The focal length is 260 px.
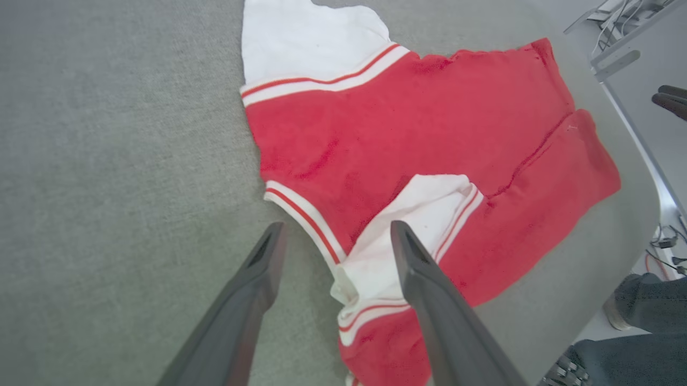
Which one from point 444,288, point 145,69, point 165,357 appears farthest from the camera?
point 145,69

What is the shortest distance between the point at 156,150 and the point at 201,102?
2.04 inches

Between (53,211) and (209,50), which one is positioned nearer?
(53,211)

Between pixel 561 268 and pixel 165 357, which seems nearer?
pixel 165 357

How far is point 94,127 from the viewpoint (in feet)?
0.587

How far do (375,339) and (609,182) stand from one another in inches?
14.85

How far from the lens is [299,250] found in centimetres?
18.0

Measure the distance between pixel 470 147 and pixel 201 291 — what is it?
10.29 inches

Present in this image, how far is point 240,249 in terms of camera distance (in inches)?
6.76

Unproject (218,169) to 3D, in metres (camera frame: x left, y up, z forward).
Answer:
(0.092, 0.010, 0.191)

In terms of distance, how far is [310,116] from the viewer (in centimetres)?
21.2

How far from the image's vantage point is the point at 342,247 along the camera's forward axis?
18.5 centimetres

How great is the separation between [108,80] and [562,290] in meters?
0.425

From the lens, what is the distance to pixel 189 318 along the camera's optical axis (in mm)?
151

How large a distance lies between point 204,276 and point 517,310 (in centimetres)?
24.5

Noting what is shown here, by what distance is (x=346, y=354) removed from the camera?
158 millimetres

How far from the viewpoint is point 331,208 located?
19.4 cm

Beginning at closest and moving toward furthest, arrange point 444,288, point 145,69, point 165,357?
1. point 444,288
2. point 165,357
3. point 145,69

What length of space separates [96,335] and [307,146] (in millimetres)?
172

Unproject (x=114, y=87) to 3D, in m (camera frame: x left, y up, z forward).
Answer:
(0.172, 0.072, 0.189)

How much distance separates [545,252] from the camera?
244mm

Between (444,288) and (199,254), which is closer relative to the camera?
(444,288)

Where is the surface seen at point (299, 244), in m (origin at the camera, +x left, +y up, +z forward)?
(0.031, -0.044, 0.182)
